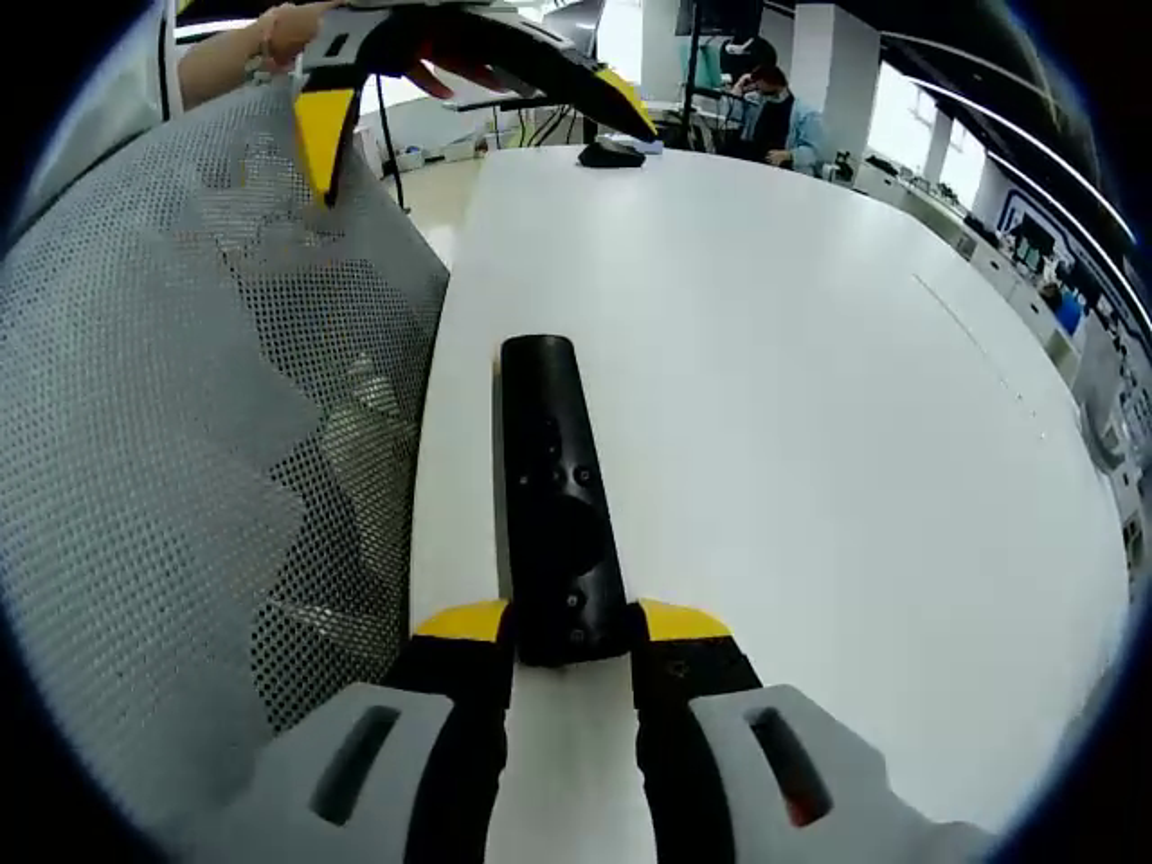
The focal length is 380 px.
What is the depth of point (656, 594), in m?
0.130
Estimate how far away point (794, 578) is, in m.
0.129
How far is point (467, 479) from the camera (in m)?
0.160
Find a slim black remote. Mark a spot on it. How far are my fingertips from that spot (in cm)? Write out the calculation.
Where the fingertips would meet: at (605, 584), depth ≈ 12.8 cm
Slim black remote: at (569, 603), depth ≈ 11.2 cm
Ahead = object depth - fingertip depth = 11.2 - 12.8 = -1.6 cm
Right of the fingertips ≈ -1.3 cm
Down from the fingertips ≈ 0.0 cm
Total distance = √(ahead² + right² + down²) = √((-1.6)² + (-1.3)² + 0.0²) = 2.1 cm
